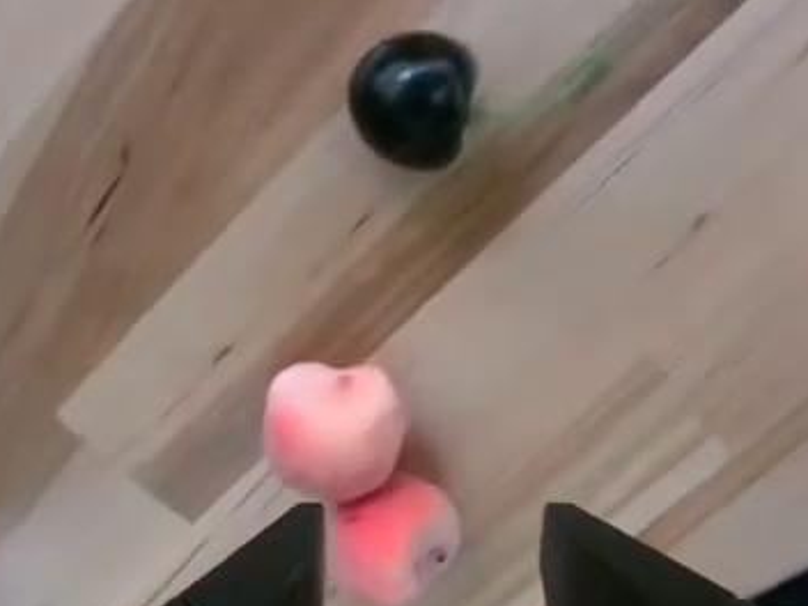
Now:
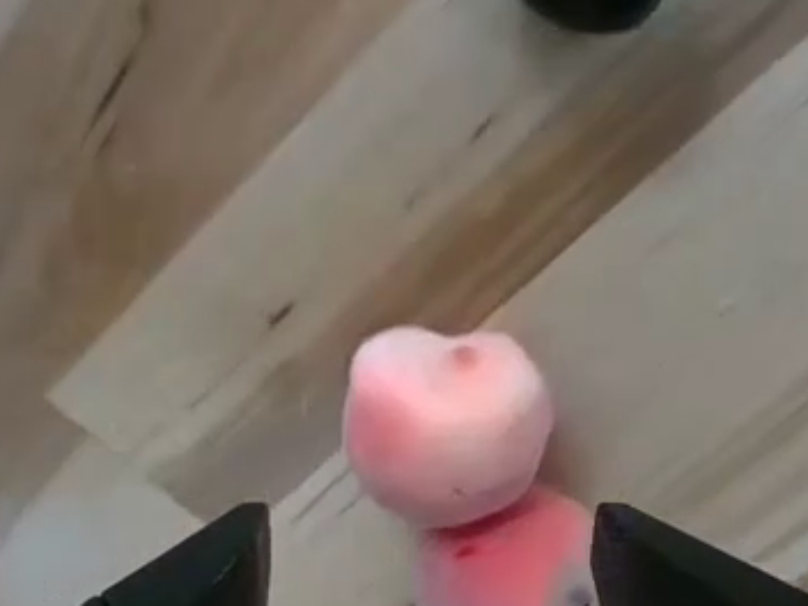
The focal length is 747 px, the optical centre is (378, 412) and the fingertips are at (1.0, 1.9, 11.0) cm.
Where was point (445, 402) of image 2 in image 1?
[330, 413]
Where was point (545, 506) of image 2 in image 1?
[407, 486]
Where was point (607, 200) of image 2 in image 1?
[451, 270]
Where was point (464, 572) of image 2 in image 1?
[351, 534]
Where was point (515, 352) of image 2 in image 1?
[380, 377]
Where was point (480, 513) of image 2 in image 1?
[360, 491]
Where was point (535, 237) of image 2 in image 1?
[403, 295]
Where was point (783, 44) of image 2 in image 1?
[562, 166]
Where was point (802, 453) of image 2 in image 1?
[614, 447]
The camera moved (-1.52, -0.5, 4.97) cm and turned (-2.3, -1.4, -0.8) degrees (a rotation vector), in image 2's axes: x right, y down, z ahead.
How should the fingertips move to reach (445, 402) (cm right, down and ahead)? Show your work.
Match in image 1: (330, 413)
Lens distortion: small
With the camera's turn undone = (330, 413) rotated by (2.3, 1.4, 0.8) degrees = (348, 382)
Shift in x = 348 - 445 = -97 px
Pixels from centre = 348 - 378 = -30 px
Depth = (focal length * move right - pixels from centre * move ahead) / shift = (747 * (-1.52) - (-30) * 4.97) / (-97) = (-1135.44 - (-149.1)) / (-97) = -986.34 / (-97) = 10.2 cm
Right of the camera = (x - centre x) * depth / focal length = (445 - 378) * 10.2 / 747 = 0.9 cm
Down from the camera = (y - centre y) * depth / focal length = (402 - 412) * 10.2 / 747 = -0.1 cm
Offset = (right, down, depth) - fingertips = (0.9, -0.1, 10.2) - (1.0, 1.9, 11.0) = (-0.1, -2.0, -0.8) cm
Between the fingers? no
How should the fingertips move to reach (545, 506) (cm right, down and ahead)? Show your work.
Match in image 1: (407, 486)
Lens distortion: small
With the camera's turn undone = (407, 486) rotated by (2.3, 1.4, 0.8) degrees = (424, 456)
Shift in x = 424 - 545 = -121 px
Pixels from centre = 424 - 378 = 46 px
Depth = (focal length * move right - pixels from centre * move ahead) / shift = (747 * (-1.52) - 46 * 4.97) / (-121) = (-1135.44 - 228.62) / (-121) = -1364.06 / (-121) = 11.3 cm
Right of the camera = (x - centre x) * depth / focal length = (545 - 378) * 11.3 / 747 = 2.5 cm
Down from the camera = (y - centre y) * depth / focal length = (506 - 412) * 11.3 / 747 = 1.4 cm
Offset = (right, down, depth) - fingertips = (2.5, 1.4, 11.3) - (1.0, 1.9, 11.0) = (1.5, -0.5, 0.3) cm
Between the fingers? yes
